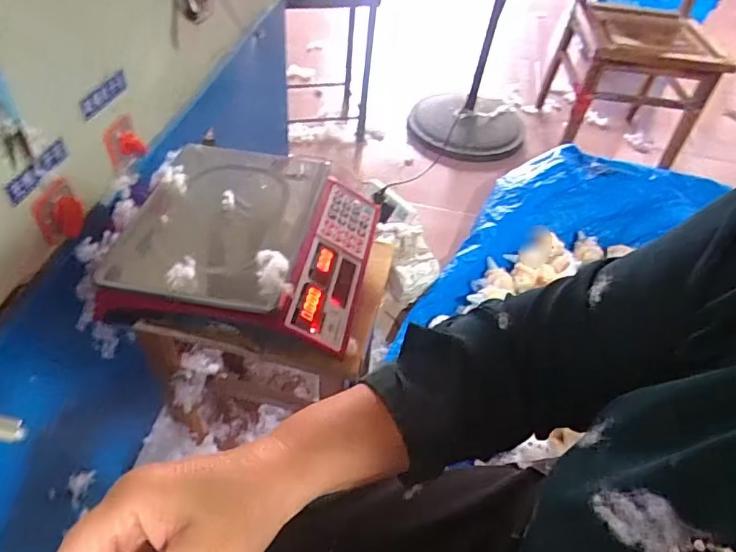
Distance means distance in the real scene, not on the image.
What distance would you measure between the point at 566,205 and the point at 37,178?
4.386 ft

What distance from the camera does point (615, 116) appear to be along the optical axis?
207.1cm

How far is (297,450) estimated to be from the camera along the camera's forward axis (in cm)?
28.6

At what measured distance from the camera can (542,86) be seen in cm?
208.4

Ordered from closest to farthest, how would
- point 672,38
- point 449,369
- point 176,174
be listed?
point 449,369
point 176,174
point 672,38

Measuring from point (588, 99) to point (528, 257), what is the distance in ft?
1.960

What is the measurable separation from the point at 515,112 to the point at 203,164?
155.7 cm

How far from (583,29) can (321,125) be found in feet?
2.959

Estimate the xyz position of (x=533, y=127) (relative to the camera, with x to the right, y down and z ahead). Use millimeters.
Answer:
(611, -551, 1945)

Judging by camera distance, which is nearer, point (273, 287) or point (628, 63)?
point (273, 287)

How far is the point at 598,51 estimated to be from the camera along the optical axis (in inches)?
60.29

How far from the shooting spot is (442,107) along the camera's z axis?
6.166ft

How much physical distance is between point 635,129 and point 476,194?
2.738 ft

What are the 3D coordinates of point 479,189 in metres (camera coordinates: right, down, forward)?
(0.359, -0.279, 1.687)

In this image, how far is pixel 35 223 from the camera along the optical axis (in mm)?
579

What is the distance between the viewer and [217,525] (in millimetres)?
251

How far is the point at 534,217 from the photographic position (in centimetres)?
148.7

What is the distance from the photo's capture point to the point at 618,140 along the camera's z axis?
2.029 meters

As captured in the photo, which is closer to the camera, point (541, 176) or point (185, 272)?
point (185, 272)

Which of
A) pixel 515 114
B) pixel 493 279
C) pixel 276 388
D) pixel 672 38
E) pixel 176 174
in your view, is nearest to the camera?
pixel 176 174

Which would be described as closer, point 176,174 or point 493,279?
point 176,174

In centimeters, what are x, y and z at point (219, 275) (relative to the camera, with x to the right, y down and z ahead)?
(-18.3, 0.0, 64.6)

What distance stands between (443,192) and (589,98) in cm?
55.4
